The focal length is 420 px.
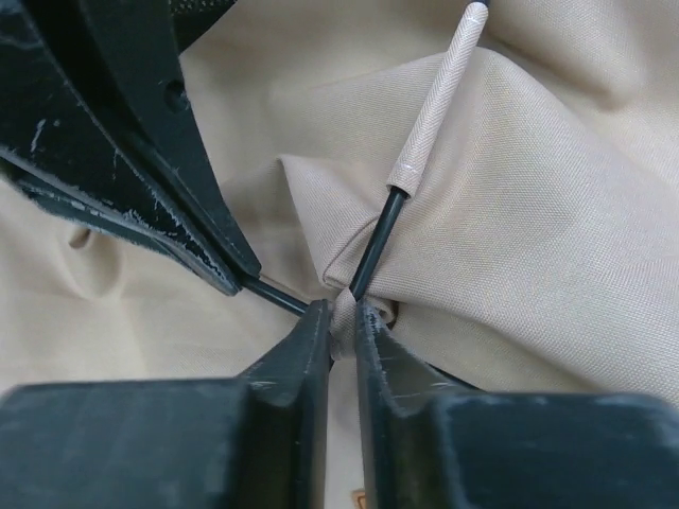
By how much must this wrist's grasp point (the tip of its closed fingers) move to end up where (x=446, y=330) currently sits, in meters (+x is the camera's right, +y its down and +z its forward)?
(0.039, 0.009, 0.011)

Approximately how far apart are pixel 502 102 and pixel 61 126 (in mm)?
127

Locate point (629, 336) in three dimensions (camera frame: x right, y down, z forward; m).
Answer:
(0.081, 0.022, 0.118)

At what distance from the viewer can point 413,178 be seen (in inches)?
5.23

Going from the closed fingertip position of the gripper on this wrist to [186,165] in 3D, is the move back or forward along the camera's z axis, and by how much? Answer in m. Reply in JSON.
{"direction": "back", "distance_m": 0.025}

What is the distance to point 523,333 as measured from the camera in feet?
0.424

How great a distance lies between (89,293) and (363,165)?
0.157 meters

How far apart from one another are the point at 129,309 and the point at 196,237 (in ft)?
0.328

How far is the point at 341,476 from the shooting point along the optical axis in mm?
180

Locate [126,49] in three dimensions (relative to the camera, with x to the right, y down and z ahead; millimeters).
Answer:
(-49, -47, 92)

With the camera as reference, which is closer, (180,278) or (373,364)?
(373,364)

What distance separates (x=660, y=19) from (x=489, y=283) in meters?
0.117

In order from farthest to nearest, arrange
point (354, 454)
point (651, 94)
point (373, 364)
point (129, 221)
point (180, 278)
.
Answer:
1. point (180, 278)
2. point (354, 454)
3. point (651, 94)
4. point (129, 221)
5. point (373, 364)

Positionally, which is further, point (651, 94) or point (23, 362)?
point (23, 362)

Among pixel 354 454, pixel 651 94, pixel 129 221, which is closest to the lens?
pixel 129 221

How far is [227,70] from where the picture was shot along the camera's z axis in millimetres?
203

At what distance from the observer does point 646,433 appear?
31 mm

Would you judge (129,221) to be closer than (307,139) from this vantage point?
Yes

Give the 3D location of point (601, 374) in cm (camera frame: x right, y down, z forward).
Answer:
(7.5, 3.4, 12.2)

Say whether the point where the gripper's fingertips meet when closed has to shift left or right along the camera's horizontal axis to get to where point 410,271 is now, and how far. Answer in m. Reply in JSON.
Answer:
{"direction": "right", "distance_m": 0.022}

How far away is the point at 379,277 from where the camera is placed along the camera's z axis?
0.140 metres

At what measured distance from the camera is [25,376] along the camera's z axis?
213 millimetres

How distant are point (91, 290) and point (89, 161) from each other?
137 millimetres

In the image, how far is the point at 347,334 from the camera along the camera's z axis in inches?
5.33

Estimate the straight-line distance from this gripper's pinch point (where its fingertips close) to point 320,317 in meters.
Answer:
0.025

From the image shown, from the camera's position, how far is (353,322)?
0.134 m

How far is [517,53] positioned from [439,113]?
0.057m
